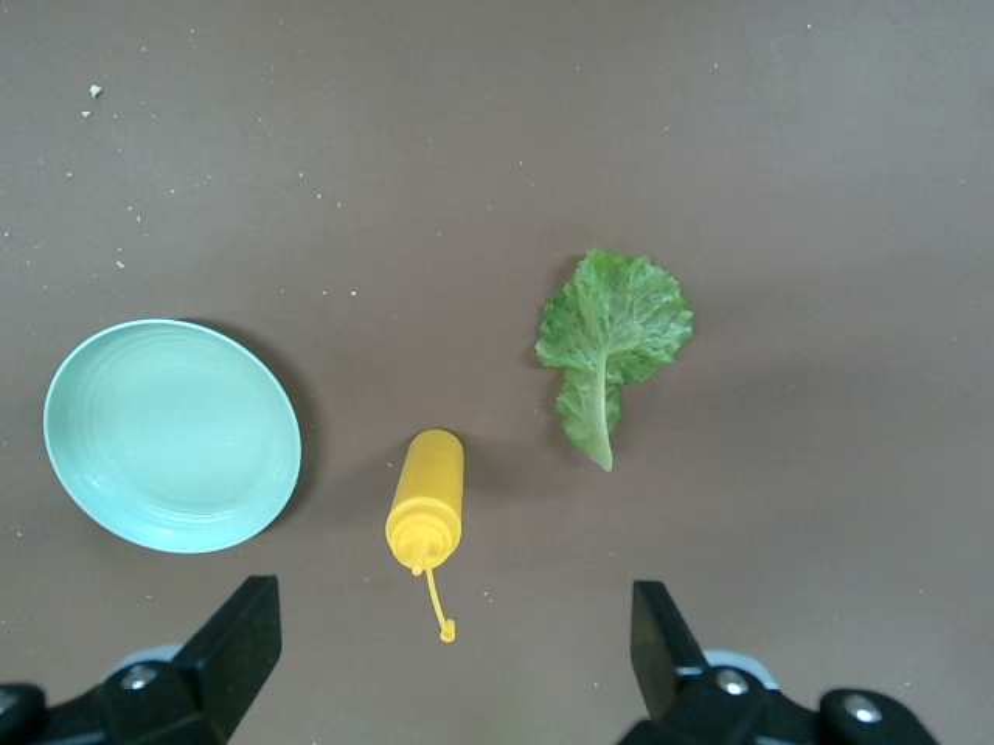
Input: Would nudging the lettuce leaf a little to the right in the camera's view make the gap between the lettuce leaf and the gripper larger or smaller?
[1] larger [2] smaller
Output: 1
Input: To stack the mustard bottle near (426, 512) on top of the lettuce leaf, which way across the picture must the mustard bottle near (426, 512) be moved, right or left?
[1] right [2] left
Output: 1
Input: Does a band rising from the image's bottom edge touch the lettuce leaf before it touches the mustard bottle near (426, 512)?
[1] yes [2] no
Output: 2
